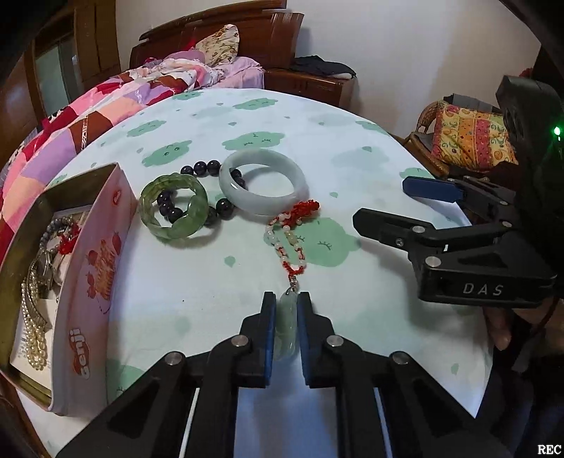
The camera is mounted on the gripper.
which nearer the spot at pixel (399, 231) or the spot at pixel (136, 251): spot at pixel (399, 231)
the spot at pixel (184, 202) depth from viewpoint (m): 0.17
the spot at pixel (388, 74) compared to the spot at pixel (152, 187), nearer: spot at pixel (152, 187)
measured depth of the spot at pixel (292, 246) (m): 0.15
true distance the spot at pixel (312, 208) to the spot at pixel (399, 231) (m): 0.07
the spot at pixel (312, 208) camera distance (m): 0.16
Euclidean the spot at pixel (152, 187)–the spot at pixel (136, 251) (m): 0.06
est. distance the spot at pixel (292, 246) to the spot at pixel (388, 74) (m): 1.66
